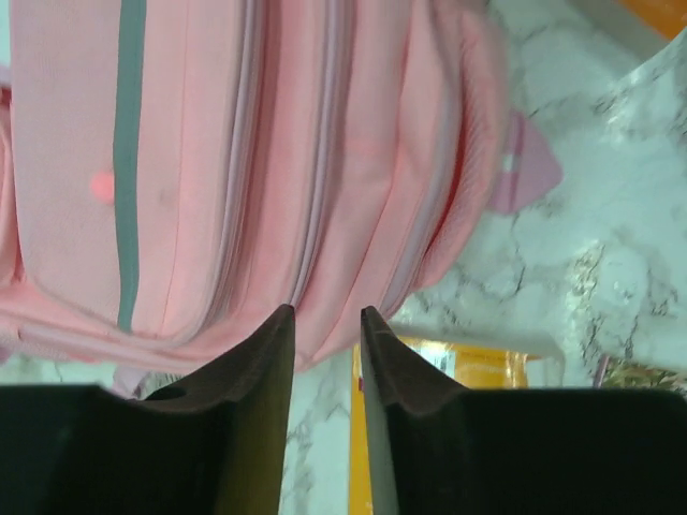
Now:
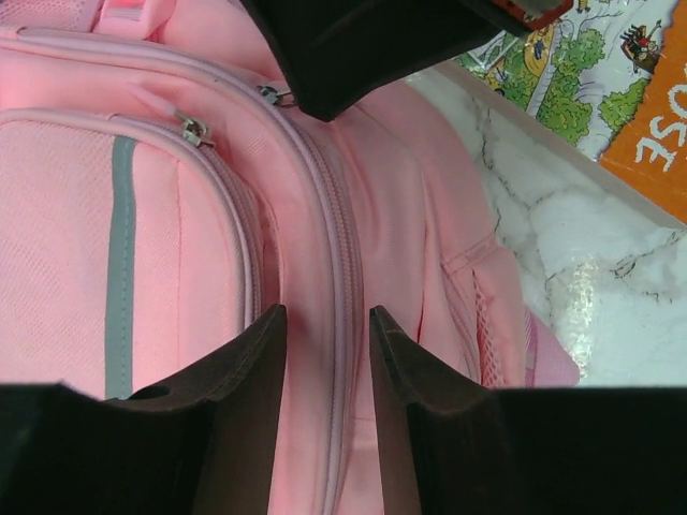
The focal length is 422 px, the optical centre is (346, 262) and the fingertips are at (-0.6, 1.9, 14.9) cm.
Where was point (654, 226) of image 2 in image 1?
[635, 64]
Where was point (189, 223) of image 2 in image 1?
out of view
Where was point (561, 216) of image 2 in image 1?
[550, 53]
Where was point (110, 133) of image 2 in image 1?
out of view
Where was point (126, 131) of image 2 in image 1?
out of view
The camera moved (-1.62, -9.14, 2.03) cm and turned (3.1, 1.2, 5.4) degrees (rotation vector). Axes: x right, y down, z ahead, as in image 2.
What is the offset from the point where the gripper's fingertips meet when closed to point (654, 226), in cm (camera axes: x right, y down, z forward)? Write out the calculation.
Same point in image 1: (635, 64)
Lens distortion: small
Without the rotation = (635, 64) rotated by (-3.1, -1.2, -5.4) degrees = (597, 69)
Parallax in y = 69 - 226 = -157 px
Pixels from centre = 69 - 262 = -193 px
Depth = (focal length * move down - pixels from centre * move ahead) / parallax = (422 * (-9.14) - (-193) * 2.03) / (-157) = (-3857.08 - (-391.79)) / (-157) = -3465.29 / (-157) = 22.1 cm
Right of the camera ≈ 16.4 cm
Down from the camera ≈ -1.9 cm
From the fingertips = (right, down, depth) - fingertips = (16.4, -1.9, 22.1) - (-0.6, 1.9, 14.9) = (17.0, -3.8, 7.2) cm
Between the fingers? no
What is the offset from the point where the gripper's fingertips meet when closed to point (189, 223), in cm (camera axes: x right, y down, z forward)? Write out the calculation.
Same point in image 1: out of view, so can't triangulate
Estimated depth ≈ 14.5 cm
Right of the camera = (x - centre x) * depth / focal length = (189 - 346) * 14.5 / 422 = -5.4 cm
Down from the camera = (y - centre y) * depth / focal length = (223 - 262) * 14.5 / 422 = -1.3 cm
From the fingertips = (right, down, depth) - fingertips = (-5.4, -1.3, 14.5) - (-0.6, 1.9, 14.9) = (-4.8, -3.2, -0.4) cm
Between the fingers? no
